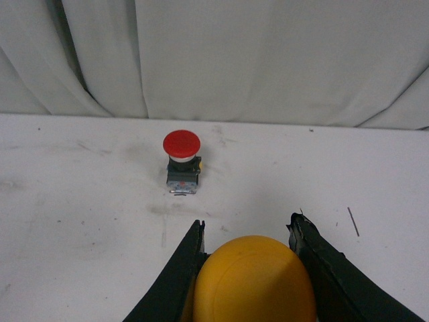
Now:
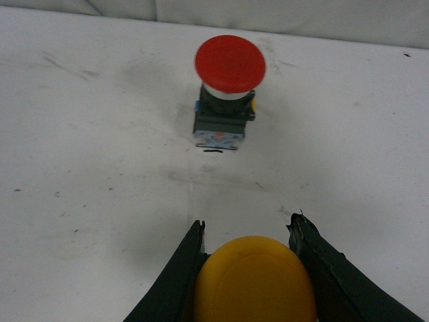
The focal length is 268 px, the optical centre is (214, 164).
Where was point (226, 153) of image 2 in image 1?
[188, 196]
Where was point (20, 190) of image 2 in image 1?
[60, 221]
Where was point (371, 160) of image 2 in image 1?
[284, 197]
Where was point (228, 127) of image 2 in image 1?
[186, 178]
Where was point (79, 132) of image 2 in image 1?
[97, 186]
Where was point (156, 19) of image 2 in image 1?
[148, 117]
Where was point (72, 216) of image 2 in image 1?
[91, 235]
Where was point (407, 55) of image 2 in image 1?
[311, 130]
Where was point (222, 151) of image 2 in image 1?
[185, 194]
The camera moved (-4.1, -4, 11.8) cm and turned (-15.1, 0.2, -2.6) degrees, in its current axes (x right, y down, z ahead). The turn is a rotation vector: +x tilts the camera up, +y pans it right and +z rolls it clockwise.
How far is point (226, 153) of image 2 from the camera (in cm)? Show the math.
In image 1: (188, 196)
Lens distortion: small
Without the rotation = (188, 196) rotated by (15.1, -0.2, 2.6) degrees = (187, 124)
Parallax in x = 187 - 226 = -39 px
Pixels from centre = 187 - 214 = -27 px
Depth = (focal length · move right - pixels from centre · move ahead) / parallax = (268 · (-4.1) - (-27) · 11.8) / (-39) = (-1098.8 - (-318.6)) / (-39) = -780.2 / (-39) = 20.0 cm
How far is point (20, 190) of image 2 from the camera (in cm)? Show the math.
In image 1: (60, 221)
Lens distortion: small
Without the rotation = (60, 221) rotated by (15.1, -0.2, 2.6) degrees = (61, 143)
Parallax in y = 143 - 190 = -47 px
Pixels from centre = 143 - 164 = -21 px
Depth = (focal length · move down - pixels from centre · move ahead) / parallax = (268 · (-4) - (-21) · 11.8) / (-47) = (-1072 - (-247.8)) / (-47) = -824.2 / (-47) = 17.5 cm
